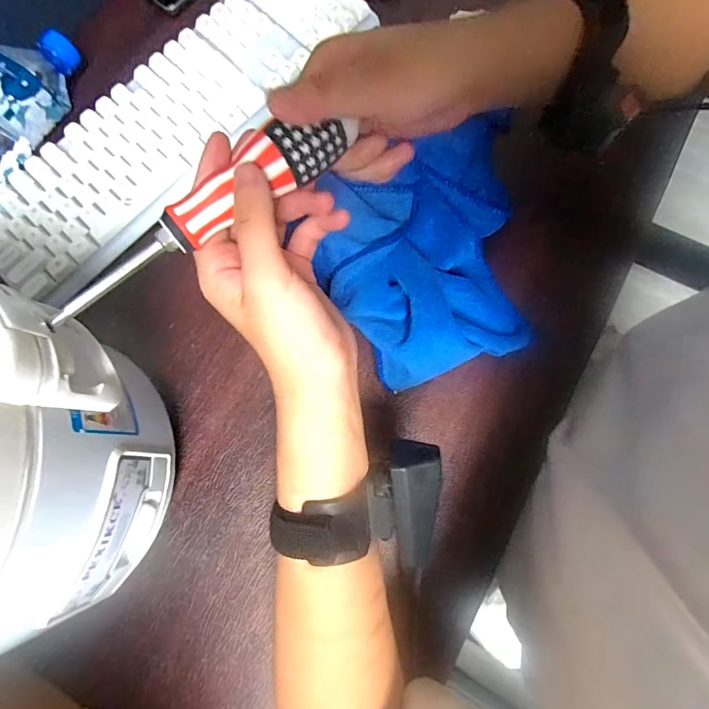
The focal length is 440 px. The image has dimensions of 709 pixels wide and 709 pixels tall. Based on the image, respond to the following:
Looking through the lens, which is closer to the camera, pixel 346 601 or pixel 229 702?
pixel 346 601

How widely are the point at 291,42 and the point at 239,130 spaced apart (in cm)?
10.7

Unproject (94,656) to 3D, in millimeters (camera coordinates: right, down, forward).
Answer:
(-190, 220, 316)

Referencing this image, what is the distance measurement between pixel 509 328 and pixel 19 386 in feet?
1.04

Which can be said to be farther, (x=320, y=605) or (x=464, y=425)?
(x=464, y=425)

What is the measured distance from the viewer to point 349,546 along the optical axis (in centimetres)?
23.1

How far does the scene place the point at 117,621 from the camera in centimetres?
32.2

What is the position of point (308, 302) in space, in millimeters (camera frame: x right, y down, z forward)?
(-23, -25, 212)

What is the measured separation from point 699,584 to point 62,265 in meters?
0.46

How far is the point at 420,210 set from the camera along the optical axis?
0.37 meters

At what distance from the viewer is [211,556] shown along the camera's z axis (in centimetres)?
33.0

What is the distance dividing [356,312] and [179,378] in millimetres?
161

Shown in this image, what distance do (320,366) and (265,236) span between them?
0.222 feet

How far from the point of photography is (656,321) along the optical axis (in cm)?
29.9

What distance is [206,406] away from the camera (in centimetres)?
35.8

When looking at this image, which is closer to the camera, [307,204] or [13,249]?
[307,204]

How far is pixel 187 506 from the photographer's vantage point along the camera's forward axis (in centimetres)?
34.0

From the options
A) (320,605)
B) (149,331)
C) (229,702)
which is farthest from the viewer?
(149,331)

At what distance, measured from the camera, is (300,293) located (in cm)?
21.1

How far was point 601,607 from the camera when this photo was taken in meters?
0.20

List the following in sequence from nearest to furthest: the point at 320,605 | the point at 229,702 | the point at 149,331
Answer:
the point at 320,605 → the point at 229,702 → the point at 149,331

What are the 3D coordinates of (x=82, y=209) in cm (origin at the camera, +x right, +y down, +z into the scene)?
(-24.1, -12.9, 38.2)

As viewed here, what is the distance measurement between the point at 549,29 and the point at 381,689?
0.36 m
